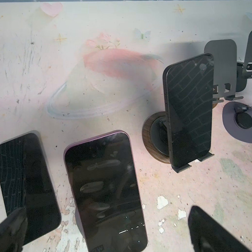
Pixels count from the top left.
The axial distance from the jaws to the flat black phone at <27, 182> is 5.3 inches.
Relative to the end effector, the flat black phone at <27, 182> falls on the left.
